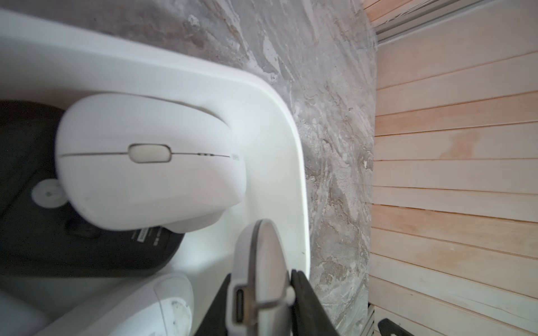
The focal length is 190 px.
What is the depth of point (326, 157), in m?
0.301
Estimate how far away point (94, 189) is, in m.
0.066
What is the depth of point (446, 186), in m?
0.459
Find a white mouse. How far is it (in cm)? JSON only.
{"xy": [150, 163], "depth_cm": 8.1}
